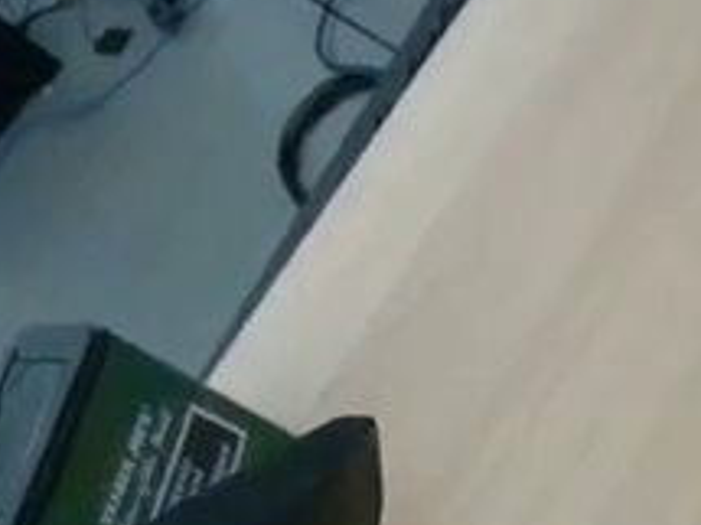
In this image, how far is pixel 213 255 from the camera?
186.4cm

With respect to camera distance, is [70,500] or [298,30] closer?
[70,500]

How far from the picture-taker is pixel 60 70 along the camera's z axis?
249.9 centimetres

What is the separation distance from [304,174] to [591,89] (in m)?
1.503

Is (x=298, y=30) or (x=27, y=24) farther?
(x=27, y=24)

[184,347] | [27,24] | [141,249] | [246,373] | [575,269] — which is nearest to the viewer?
[575,269]

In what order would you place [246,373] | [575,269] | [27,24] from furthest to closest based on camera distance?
1. [27,24]
2. [246,373]
3. [575,269]

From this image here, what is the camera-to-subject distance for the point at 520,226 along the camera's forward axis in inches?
12.18

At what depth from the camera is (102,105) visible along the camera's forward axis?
7.628 ft

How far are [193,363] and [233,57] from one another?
2.188 ft

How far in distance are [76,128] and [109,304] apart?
525mm

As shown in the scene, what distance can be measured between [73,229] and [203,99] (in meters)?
0.349

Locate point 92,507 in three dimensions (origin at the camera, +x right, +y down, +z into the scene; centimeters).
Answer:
(-5.7, 5.6, 25.8)

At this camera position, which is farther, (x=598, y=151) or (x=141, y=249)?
(x=141, y=249)

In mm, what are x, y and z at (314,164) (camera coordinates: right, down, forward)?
(-51, -162, 1811)

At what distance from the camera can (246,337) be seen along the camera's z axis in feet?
1.165

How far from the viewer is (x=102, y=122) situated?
90.11 inches

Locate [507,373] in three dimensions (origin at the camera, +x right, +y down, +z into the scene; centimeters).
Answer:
(4.3, 3.0, 28.6)

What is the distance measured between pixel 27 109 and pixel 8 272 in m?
0.453

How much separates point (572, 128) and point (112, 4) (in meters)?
2.322

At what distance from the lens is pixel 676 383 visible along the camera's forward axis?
9.94 inches

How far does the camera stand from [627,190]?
291 millimetres

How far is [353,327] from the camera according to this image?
0.329m
